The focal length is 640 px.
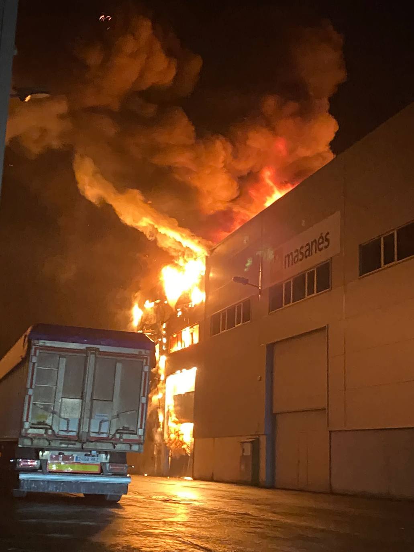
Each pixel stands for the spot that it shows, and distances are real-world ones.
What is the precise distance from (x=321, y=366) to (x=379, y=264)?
4448 millimetres

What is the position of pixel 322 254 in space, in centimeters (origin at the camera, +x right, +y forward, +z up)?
(397, 2194, 74)

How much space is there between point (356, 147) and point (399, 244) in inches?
173

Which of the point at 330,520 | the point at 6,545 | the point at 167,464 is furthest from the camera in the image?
the point at 167,464

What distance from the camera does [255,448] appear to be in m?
25.2

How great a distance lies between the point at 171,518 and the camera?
9805 millimetres

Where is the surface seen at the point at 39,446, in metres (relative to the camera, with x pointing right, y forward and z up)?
(-3.11, 11.85, -3.17)

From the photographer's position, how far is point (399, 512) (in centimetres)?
1312

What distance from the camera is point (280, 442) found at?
945 inches

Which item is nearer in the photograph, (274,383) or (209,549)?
(209,549)

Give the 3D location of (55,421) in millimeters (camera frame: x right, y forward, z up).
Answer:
(-2885, 12117, -2766)

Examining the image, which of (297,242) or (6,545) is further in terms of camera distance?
(297,242)

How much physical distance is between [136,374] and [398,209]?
9690 millimetres

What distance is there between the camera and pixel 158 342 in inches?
1505

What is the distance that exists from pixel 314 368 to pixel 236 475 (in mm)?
7444

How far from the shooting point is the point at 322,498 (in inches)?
682

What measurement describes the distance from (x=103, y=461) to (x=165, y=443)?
24272 mm

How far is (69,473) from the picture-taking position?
11773 millimetres

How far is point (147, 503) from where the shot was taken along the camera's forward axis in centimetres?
1278

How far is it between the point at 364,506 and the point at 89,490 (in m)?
6.70

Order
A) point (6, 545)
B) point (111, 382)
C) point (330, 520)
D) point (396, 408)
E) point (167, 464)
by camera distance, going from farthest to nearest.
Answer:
1. point (167, 464)
2. point (396, 408)
3. point (111, 382)
4. point (330, 520)
5. point (6, 545)

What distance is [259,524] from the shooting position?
958cm

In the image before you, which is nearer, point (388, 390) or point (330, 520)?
point (330, 520)
